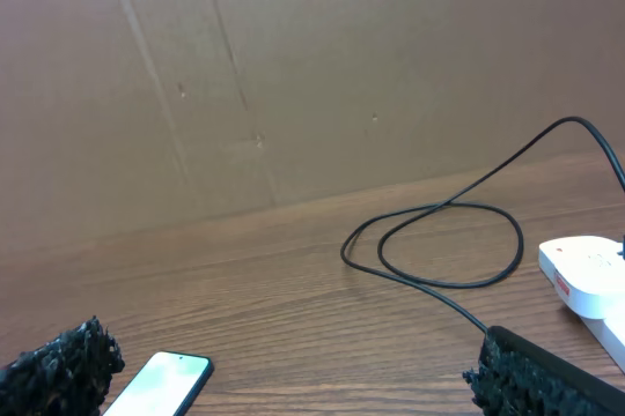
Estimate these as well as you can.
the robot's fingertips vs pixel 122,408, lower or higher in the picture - higher
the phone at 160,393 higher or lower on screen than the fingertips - lower
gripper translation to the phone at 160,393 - left: 12.7 cm, down: 22.3 cm, forward: 16.3 cm
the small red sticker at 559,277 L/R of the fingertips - right
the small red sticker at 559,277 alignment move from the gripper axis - right: 19.9 cm, down: 9.8 cm
